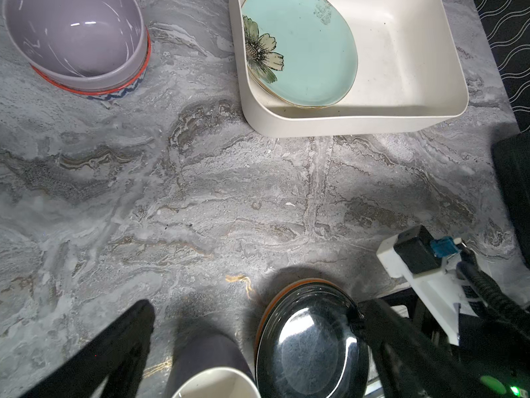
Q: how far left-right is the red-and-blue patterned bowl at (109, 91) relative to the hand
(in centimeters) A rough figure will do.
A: About 16 centimeters left, I think.
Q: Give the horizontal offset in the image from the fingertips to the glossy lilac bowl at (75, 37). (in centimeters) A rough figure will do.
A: I'd say 21 centimeters left.
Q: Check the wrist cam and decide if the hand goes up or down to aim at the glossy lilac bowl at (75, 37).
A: Head up to aim at the glossy lilac bowl at (75, 37).
